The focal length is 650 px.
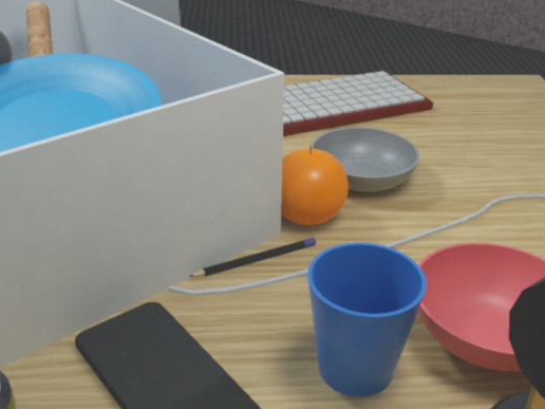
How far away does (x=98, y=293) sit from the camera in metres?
0.529

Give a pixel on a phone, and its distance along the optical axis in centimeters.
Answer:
[168, 386], 47.2 centimeters

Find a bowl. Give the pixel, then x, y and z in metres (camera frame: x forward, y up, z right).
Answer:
(370,156), at (0.779, 0.057, 0.118)

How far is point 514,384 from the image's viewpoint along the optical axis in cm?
48.7

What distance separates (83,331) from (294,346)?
169 millimetres

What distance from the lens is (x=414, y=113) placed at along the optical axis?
0.909 meters

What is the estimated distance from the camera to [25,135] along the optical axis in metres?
0.597

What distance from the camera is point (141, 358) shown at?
1.624 ft

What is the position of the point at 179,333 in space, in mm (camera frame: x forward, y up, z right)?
(519, -103, -75)

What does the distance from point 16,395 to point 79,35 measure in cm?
52.2

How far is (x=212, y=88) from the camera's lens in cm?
64.8

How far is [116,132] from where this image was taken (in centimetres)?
47.7

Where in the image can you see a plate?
(35,104)

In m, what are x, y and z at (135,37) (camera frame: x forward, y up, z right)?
(0.735, 0.187, -0.153)

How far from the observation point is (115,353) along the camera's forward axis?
0.500 meters

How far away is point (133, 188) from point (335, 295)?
0.177 metres
